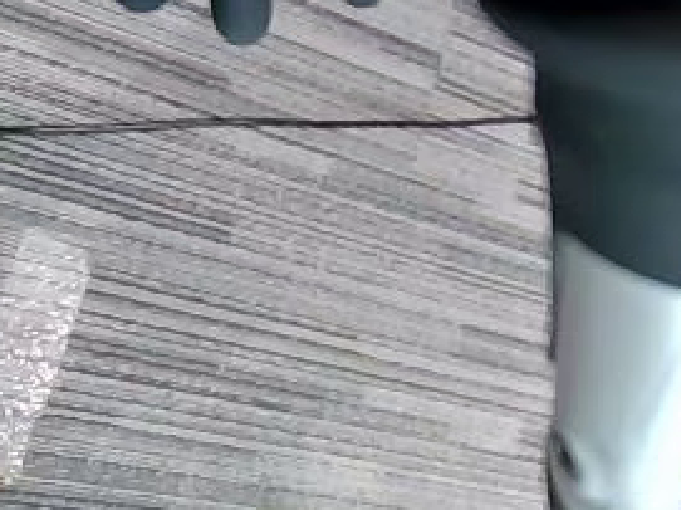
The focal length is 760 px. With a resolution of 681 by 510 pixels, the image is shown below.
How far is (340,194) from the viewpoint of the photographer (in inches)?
25.55

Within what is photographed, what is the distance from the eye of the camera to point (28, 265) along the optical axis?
1.830 ft

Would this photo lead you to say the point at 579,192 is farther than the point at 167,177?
No

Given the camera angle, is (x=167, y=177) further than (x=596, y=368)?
Yes

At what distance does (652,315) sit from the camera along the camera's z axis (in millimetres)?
77

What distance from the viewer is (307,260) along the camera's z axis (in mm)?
643

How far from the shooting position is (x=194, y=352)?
614mm

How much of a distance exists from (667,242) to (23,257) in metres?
0.551

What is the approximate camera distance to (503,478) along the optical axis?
2.433 feet

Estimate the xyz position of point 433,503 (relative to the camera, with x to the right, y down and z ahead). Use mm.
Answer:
(82, 215, 713)

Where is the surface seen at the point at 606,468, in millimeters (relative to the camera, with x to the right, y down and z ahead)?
(42, 33, 127)

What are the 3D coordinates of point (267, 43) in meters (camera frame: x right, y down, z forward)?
(-0.060, -0.176, 0.609)

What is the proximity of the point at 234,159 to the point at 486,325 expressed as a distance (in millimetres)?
283

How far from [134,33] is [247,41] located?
1.402 ft

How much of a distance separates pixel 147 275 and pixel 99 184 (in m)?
0.079

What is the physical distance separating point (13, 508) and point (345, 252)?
314 mm

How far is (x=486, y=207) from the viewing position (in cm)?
70.7

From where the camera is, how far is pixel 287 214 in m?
0.632

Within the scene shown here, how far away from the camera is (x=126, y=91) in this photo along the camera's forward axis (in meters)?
0.570

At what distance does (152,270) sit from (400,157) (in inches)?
9.25
